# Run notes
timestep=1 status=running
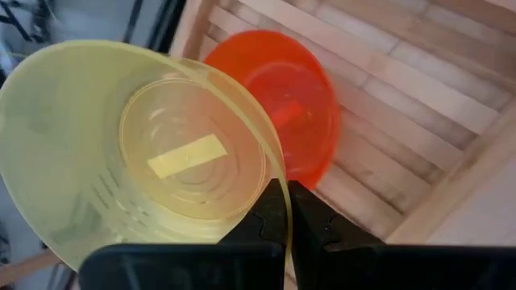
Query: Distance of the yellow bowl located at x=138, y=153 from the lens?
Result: 5.3 inches
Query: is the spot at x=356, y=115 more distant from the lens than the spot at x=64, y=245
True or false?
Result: True
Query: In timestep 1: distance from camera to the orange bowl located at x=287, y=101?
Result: 7.9 inches
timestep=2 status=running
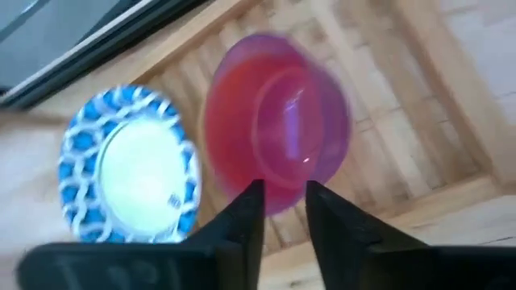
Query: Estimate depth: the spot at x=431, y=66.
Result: 8.0 inches
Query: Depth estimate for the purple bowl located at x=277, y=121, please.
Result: 8.3 inches
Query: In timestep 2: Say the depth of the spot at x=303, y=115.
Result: 8.0 inches
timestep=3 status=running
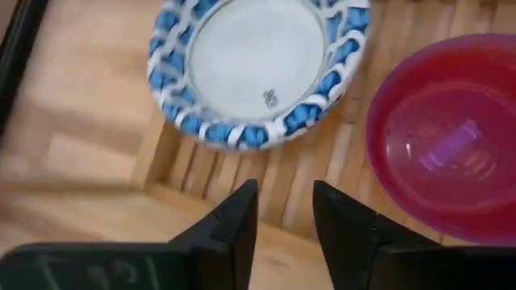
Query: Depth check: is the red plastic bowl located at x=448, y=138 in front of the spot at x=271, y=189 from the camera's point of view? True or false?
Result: True
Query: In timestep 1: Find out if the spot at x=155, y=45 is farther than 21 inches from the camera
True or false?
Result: False
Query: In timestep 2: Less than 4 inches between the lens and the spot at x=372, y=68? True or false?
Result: False
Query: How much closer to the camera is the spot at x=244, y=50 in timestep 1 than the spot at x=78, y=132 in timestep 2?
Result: 4.3 inches
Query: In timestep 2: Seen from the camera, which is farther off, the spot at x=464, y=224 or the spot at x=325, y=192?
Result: The spot at x=464, y=224
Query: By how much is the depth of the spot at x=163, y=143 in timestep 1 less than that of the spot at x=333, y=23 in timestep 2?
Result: 4.1 inches
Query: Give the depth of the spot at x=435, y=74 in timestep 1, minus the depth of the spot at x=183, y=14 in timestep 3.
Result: -3.0 inches
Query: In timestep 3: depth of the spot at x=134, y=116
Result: 12.3 inches
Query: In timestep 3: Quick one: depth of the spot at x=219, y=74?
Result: 9.7 inches
